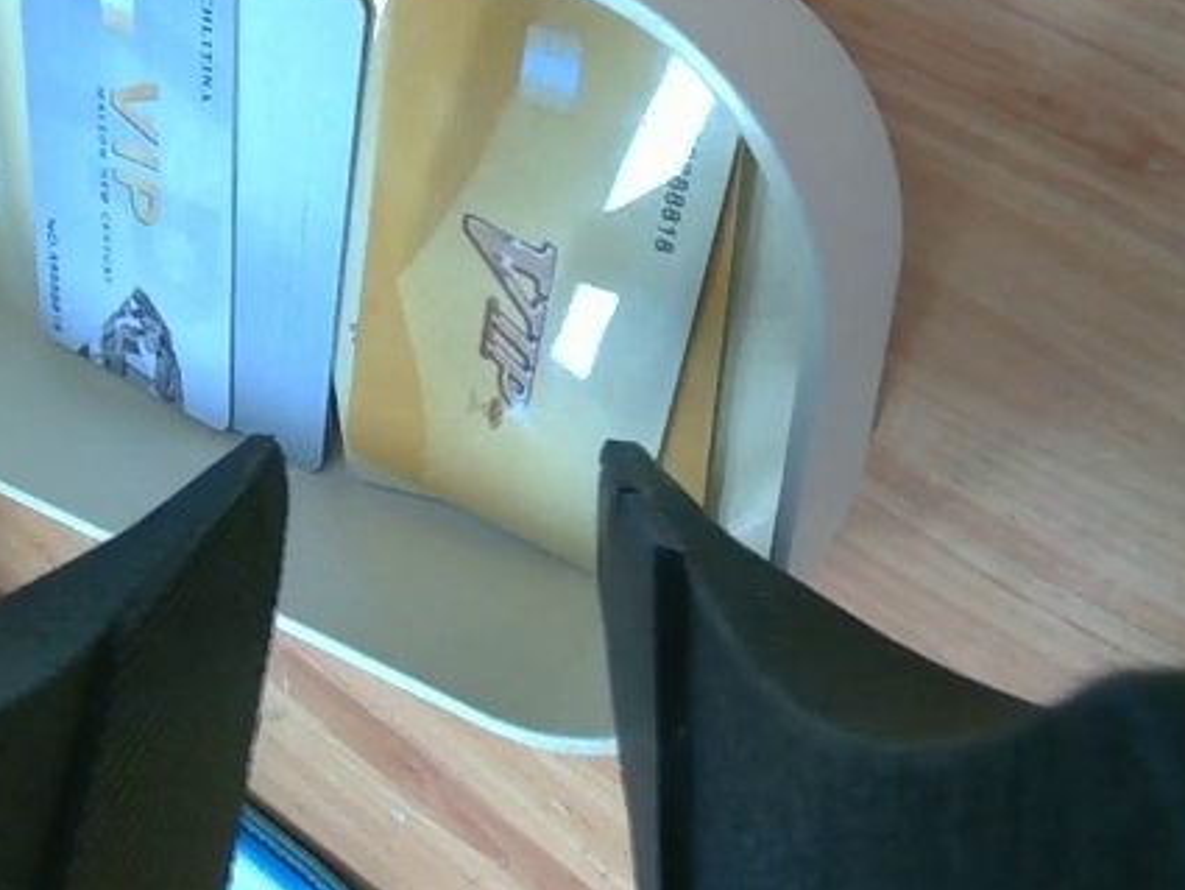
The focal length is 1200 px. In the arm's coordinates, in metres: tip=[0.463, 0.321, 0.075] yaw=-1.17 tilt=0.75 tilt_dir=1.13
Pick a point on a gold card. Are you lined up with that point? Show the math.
Gold card: pixel (547, 154)
Spot straight below the gripper: (576, 375)
Offset right in the picture ≈ -0.004 m
Offset up in the picture ≈ 0.033 m
Picture right, in the arm's axes = (cos(yaw), sin(yaw)) = (cos(-1.17), sin(-1.17)) = (0.390, -0.921)
Picture up, in the arm's axes = (-sin(yaw), cos(yaw)) = (0.921, 0.390)
Move = offset right × picture right + offset up × picture up = -0.004 × (0.390, -0.921) + 0.033 × (0.921, 0.390) = (0.029, 0.017) m
Target = tip + move = (0.463, 0.321) + (0.029, 0.017) = (0.492, 0.338) m
Distance to move = √(0.029² + 0.017²) = 0.034 m
Lined up (within 0.02 m)? 0.034 ≥ 0.02, so no
